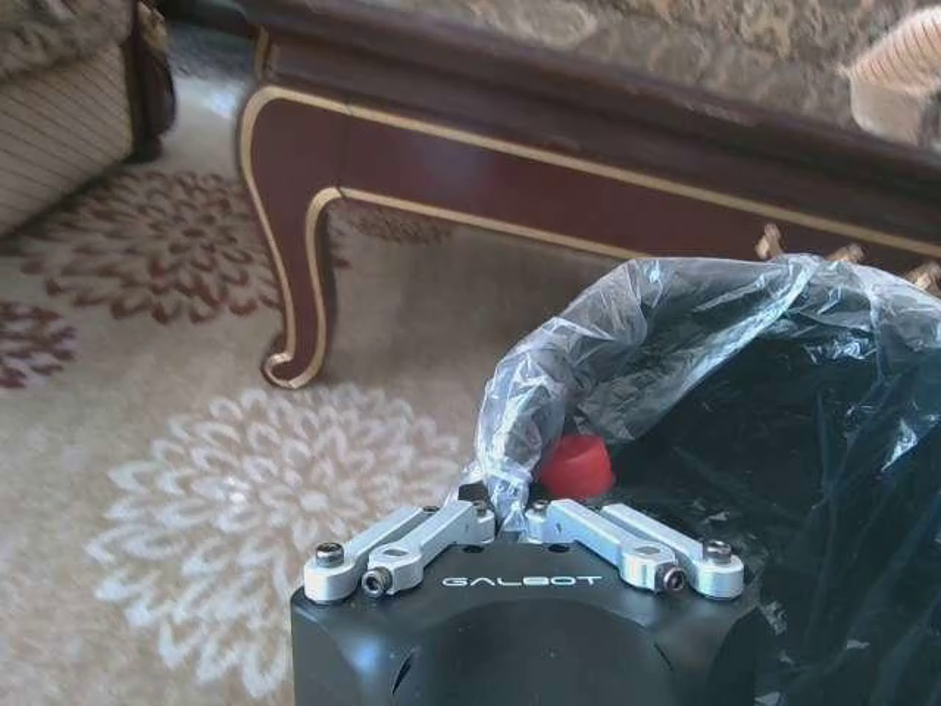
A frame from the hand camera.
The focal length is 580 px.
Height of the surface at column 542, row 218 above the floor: 33 centimeters
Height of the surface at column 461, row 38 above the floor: 50 centimeters
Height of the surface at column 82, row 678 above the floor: 0 centimeters
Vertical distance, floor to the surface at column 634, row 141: 44 centimeters
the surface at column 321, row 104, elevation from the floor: 40 centimeters
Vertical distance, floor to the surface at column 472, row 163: 38 centimeters
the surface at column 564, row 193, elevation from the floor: 37 centimeters
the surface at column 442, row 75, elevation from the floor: 46 centimeters
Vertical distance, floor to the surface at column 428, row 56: 48 centimeters
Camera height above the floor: 59 centimeters
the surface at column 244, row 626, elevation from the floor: 0 centimeters
